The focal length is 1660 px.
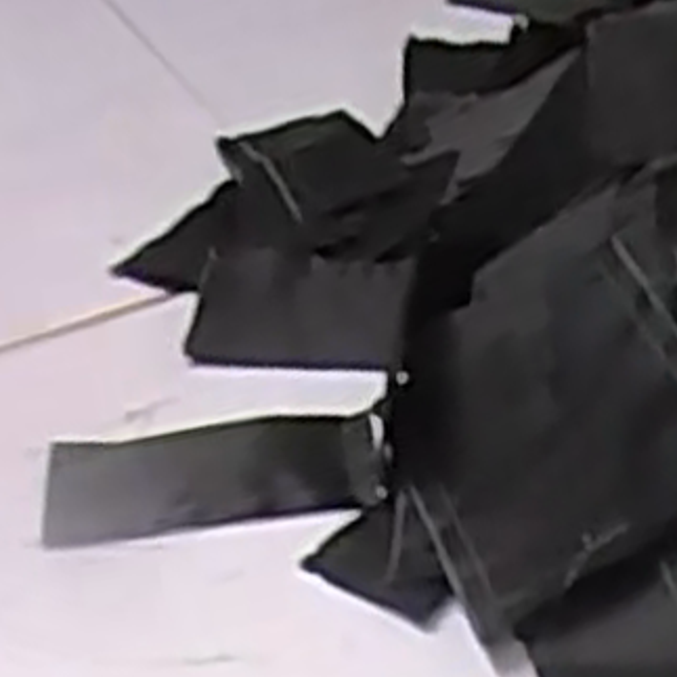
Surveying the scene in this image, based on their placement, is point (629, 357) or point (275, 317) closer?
point (629, 357)

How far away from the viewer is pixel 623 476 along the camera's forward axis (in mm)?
496

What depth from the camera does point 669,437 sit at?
498 millimetres

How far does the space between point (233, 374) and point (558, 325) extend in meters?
0.140

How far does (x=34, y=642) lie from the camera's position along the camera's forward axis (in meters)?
0.529

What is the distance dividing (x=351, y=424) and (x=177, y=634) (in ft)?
0.388

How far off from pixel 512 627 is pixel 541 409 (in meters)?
0.086

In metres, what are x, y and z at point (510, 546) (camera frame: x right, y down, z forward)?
(0.053, 0.064, 0.508)

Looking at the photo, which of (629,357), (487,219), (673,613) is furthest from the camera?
(487,219)

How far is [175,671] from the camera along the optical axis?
0.510m

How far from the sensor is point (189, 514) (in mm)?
573

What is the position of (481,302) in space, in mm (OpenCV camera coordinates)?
(51, -13, 596)

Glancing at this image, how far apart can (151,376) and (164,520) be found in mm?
90

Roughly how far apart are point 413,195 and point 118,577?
24.1 centimetres

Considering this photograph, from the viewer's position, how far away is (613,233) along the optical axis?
573 millimetres

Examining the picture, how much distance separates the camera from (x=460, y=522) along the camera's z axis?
531 millimetres

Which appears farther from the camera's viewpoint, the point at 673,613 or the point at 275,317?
the point at 275,317

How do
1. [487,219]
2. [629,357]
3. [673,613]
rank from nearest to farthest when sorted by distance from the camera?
[673,613] < [629,357] < [487,219]

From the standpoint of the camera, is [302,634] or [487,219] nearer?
[302,634]

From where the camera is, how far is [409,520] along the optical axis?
1.784 feet

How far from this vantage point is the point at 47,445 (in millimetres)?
612

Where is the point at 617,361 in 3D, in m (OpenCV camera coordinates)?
(0.091, 0.008, 0.535)

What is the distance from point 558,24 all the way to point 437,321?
253 millimetres
